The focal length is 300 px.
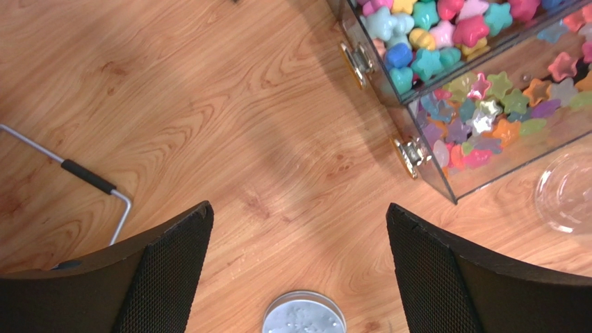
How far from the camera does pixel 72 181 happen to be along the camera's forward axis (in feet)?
0.977

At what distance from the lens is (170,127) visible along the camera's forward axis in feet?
0.919

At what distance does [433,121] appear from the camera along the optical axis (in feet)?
0.778

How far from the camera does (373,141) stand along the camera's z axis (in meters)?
0.269

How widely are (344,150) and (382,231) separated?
8.6 centimetres

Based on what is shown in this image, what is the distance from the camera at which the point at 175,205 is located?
0.967 feet

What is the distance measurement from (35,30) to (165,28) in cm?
12.3

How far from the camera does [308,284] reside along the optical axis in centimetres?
30.1

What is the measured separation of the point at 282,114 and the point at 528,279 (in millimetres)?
232

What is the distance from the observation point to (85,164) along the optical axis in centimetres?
29.3

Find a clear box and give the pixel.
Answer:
[421,151]

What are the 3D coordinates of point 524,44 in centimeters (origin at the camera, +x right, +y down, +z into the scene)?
(18.2, -10.2, 24.1)

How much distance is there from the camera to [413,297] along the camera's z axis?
0.111 metres

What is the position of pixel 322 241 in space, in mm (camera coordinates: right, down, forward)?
(20, 70, 291)

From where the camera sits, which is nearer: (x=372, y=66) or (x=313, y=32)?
(x=372, y=66)

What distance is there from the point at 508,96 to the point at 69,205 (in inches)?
16.69

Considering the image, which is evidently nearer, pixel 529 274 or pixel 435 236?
pixel 529 274

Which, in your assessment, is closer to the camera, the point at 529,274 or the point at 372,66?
the point at 529,274
